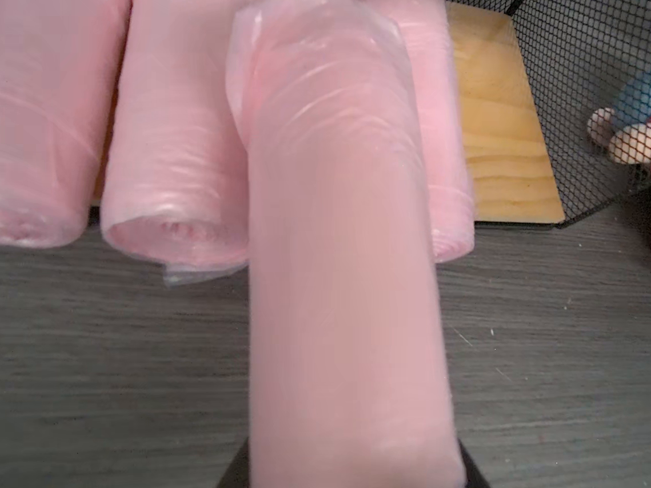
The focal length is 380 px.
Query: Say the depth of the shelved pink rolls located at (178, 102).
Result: approximately 12.9 cm
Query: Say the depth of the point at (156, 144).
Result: approximately 12.2 cm
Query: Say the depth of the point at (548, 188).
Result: approximately 22.6 cm
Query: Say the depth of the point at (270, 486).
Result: approximately 6.3 cm
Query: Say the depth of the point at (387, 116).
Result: approximately 8.8 cm
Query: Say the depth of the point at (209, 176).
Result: approximately 12.8 cm
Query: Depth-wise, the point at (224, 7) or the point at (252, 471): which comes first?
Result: the point at (252, 471)
